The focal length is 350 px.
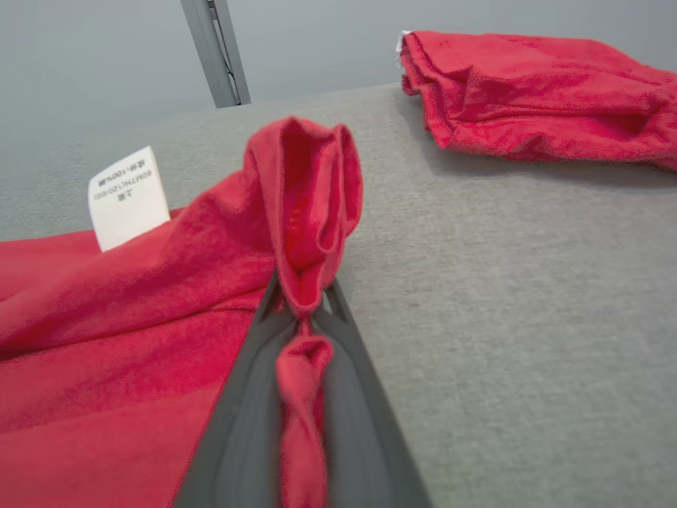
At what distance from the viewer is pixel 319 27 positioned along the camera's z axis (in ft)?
1.699

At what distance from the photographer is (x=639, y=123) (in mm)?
172

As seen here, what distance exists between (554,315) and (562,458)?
0.050m

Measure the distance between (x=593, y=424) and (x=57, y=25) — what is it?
29.14 inches

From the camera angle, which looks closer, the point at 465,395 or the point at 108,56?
the point at 465,395

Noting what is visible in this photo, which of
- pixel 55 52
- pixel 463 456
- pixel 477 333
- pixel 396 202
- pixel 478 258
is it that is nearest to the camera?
pixel 463 456

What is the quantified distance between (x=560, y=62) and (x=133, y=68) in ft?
1.960

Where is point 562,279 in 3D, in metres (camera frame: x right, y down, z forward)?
(0.089, 0.010, 0.144)

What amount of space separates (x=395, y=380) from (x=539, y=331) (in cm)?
5.6

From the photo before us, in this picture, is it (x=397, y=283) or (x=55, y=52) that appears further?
(x=55, y=52)

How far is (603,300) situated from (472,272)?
0.154 ft

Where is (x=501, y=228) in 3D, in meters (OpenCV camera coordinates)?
(0.075, -0.012, 0.165)

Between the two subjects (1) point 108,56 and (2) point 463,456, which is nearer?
(2) point 463,456

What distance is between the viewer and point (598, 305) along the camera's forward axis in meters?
0.135

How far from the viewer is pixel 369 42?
539 millimetres

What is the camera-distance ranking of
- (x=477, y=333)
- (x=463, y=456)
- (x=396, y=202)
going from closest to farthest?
1. (x=463, y=456)
2. (x=477, y=333)
3. (x=396, y=202)

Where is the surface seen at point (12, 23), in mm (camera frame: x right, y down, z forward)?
(-499, -355, 459)

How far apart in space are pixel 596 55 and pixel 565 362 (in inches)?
8.78

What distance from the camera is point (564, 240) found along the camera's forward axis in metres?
0.158

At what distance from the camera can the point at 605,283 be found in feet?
0.466

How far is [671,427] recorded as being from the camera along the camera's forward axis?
0.105 meters

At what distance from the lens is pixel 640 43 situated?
0.569 metres

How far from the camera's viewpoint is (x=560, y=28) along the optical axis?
1.791ft
